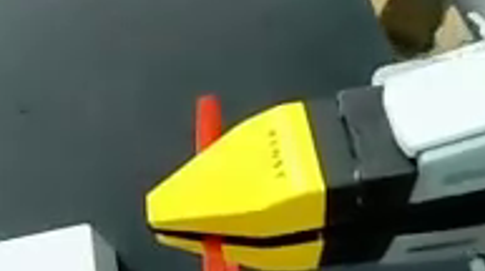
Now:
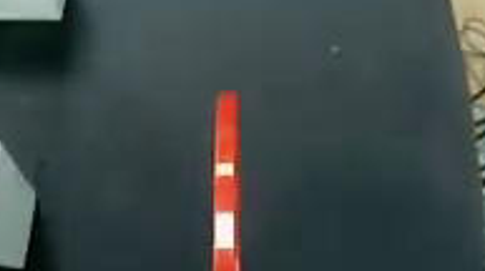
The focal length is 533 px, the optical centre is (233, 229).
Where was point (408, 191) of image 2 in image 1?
out of view
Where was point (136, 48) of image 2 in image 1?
out of view
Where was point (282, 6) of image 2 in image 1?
hidden
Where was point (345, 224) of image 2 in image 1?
out of view
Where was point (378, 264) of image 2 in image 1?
out of view
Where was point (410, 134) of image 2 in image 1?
out of view
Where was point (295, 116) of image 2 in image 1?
out of view
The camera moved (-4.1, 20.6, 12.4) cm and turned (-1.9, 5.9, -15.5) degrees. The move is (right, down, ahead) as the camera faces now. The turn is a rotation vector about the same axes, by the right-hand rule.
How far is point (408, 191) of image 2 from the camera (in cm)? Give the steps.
In image 1: out of view, so can't triangulate
Depth ~ 45.1 cm
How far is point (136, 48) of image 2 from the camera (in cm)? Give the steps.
In image 1: out of view, so can't triangulate
Depth ~ 44.3 cm
